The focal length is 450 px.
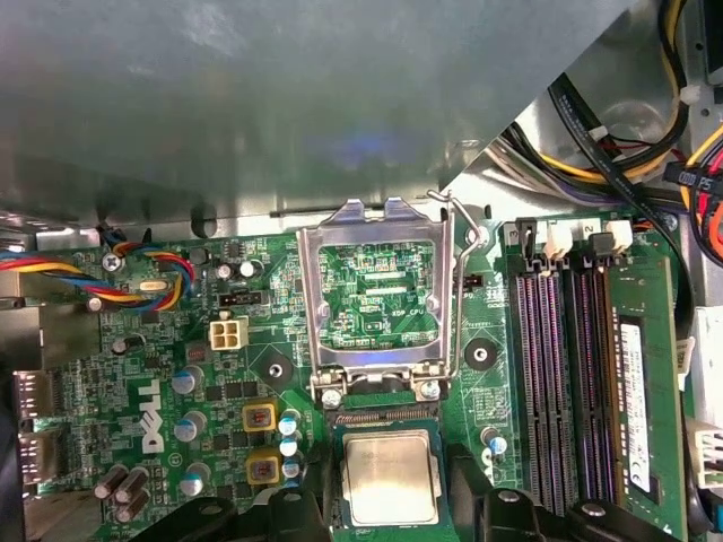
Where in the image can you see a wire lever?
(462, 258)

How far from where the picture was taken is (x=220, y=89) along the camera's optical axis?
0.204ft

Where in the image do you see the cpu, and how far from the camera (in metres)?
(390, 478), 0.152 metres

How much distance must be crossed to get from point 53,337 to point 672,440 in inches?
7.47

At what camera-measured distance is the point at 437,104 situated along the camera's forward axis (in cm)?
7.3

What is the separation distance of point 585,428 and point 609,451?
1.2cm

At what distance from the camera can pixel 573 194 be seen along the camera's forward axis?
0.159m

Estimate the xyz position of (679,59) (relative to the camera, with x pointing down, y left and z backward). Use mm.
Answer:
(-80, -116, -162)

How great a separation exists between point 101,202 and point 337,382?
0.094 metres

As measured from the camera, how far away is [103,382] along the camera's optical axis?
0.528ft

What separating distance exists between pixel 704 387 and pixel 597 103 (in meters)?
0.124

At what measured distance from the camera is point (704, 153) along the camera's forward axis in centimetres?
13.4

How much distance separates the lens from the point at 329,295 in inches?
6.47

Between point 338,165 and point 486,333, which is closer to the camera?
point 338,165

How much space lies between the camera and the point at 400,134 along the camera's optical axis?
8.8 cm

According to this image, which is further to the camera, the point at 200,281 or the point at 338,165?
the point at 200,281

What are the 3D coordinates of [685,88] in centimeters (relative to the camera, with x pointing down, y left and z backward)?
(-6.5, -11.1, -15.2)

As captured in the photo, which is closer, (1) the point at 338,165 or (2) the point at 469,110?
(2) the point at 469,110

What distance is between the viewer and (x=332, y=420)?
160mm

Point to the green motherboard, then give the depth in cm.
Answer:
(171, 328), 16.2 cm
